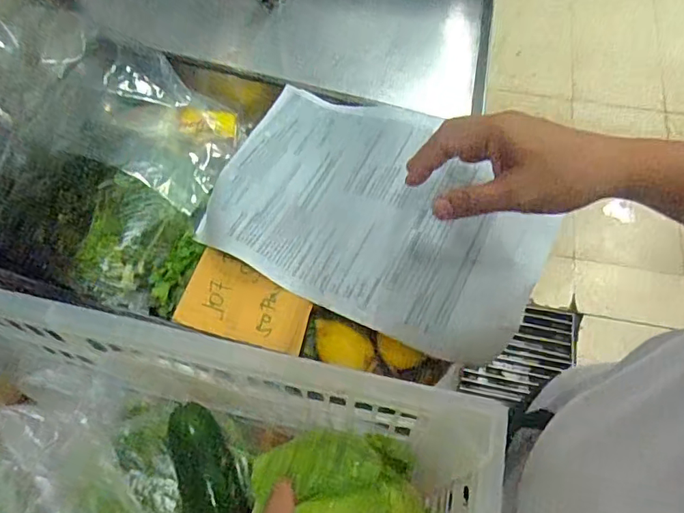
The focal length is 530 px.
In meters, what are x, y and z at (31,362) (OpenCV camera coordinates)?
(-0.233, 0.079, 0.394)

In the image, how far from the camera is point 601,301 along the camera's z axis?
1373 mm

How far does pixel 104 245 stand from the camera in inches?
18.83

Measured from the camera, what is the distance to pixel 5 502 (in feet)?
1.218

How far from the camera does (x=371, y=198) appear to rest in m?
0.525

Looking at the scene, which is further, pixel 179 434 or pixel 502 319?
pixel 502 319

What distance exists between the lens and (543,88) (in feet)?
6.534

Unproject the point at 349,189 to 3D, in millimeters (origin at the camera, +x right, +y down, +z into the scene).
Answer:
(7, -68, 538)

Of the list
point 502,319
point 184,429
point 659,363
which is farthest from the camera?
point 502,319

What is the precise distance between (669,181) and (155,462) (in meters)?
0.391

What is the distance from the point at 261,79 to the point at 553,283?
3.432 feet

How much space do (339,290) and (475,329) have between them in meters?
0.124

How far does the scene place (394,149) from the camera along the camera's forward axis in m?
0.533

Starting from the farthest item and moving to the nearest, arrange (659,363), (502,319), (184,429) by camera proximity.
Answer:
(502,319) > (184,429) > (659,363)

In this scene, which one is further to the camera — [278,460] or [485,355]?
[485,355]

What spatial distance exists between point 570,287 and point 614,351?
7.50 inches

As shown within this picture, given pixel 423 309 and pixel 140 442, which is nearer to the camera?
pixel 140 442

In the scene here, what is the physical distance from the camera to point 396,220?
50.4cm

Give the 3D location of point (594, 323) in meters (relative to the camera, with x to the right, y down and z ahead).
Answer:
(0.657, 0.173, 1.370)

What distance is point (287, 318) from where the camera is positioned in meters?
0.479

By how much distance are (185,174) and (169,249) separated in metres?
0.080

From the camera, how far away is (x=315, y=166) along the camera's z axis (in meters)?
0.551

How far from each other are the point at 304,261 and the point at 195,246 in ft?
0.369
